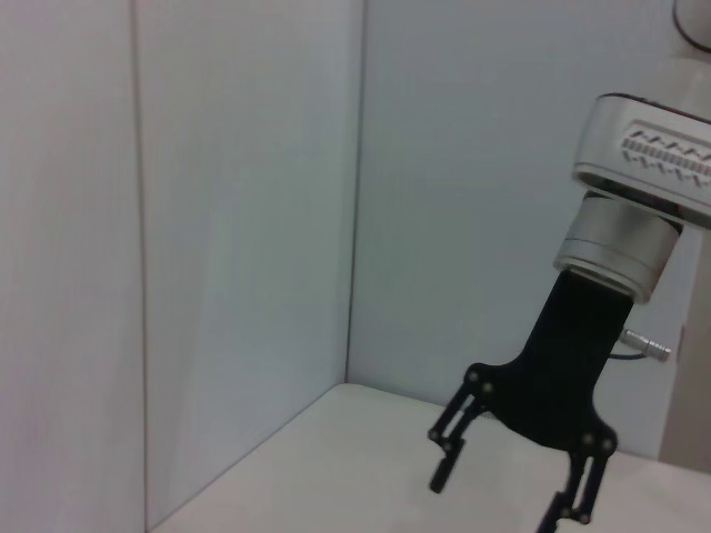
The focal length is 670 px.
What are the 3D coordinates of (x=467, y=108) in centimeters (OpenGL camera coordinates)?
(13.4, 18.2, -76.5)

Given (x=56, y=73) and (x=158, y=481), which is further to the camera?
(x=158, y=481)

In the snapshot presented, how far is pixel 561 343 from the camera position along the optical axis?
0.411 m

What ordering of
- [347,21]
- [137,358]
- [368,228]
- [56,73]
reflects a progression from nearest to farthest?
[56,73]
[137,358]
[347,21]
[368,228]

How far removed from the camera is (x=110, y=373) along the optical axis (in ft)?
1.591

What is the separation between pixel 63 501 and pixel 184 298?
0.556 feet

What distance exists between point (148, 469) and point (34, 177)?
0.262 metres

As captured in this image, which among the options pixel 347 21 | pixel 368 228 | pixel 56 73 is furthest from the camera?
pixel 368 228

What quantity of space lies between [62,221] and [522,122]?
50.8 cm

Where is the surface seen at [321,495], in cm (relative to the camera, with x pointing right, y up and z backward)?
(-2.5, -21.6, -64.7)

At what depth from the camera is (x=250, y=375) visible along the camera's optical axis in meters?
0.667

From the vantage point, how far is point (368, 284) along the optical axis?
2.804ft

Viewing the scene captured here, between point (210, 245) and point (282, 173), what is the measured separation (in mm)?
127

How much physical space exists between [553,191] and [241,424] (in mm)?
418

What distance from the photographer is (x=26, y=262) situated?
1.324ft

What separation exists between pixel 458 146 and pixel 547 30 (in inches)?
5.90

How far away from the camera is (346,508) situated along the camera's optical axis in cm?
63.2

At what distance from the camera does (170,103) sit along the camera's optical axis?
49.7cm

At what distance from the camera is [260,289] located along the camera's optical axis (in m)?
0.655

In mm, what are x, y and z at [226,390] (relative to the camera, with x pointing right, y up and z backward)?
(-113, -113, -630)

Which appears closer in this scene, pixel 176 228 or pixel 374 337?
pixel 176 228

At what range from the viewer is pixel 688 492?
0.703 m

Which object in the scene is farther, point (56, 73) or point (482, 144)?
point (482, 144)
